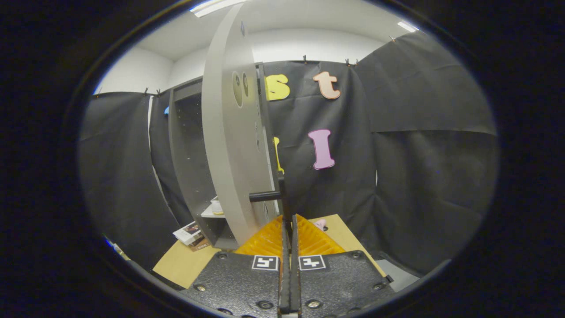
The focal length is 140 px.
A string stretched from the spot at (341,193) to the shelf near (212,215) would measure 91cm.
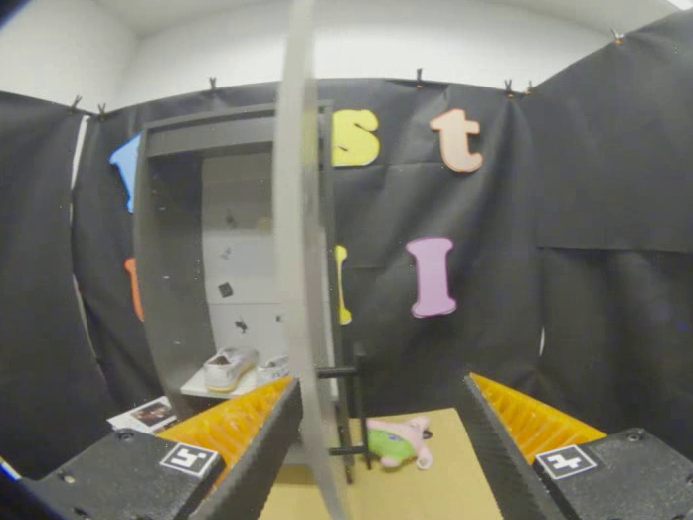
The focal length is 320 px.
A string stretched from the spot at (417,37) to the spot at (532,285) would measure 147cm.
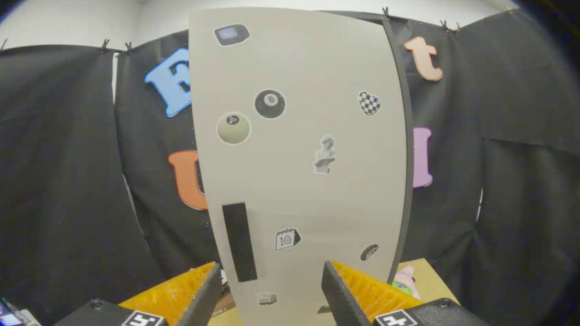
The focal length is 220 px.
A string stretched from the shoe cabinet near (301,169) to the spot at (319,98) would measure 12cm.
